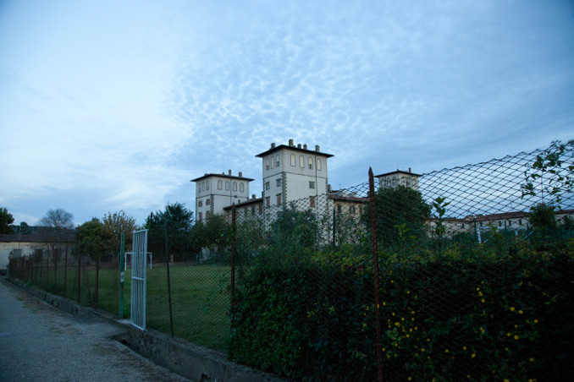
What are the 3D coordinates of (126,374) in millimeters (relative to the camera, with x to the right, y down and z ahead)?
(-2498, 2867, 5508)

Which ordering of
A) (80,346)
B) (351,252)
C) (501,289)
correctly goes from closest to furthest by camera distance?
(501,289), (351,252), (80,346)

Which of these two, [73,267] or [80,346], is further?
[73,267]

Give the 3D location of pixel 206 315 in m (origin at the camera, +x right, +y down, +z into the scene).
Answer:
(-1.97, 3.08, 8.72)

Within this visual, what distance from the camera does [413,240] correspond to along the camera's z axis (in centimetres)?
301

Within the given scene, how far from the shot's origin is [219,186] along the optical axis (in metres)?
67.9

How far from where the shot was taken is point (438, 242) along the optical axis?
288 cm

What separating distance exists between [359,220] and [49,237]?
55634 millimetres

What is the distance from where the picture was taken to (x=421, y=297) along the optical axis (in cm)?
286

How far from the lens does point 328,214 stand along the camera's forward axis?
3.89 metres

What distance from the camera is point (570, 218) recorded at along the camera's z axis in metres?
2.32

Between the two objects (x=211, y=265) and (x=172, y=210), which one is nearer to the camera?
(x=211, y=265)

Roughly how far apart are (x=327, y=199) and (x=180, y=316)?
620 centimetres

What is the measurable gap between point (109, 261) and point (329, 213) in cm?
914

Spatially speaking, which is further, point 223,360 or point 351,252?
point 223,360

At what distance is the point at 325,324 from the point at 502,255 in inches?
69.7

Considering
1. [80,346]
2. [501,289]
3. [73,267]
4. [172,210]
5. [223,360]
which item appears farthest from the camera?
[172,210]

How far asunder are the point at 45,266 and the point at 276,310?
1811cm

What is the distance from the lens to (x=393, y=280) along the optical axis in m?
3.04

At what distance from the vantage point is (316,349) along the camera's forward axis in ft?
11.6

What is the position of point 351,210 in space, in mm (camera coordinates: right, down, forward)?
(675, 198, 3686)

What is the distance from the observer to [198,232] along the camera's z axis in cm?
603

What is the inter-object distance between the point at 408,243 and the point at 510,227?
0.78 m
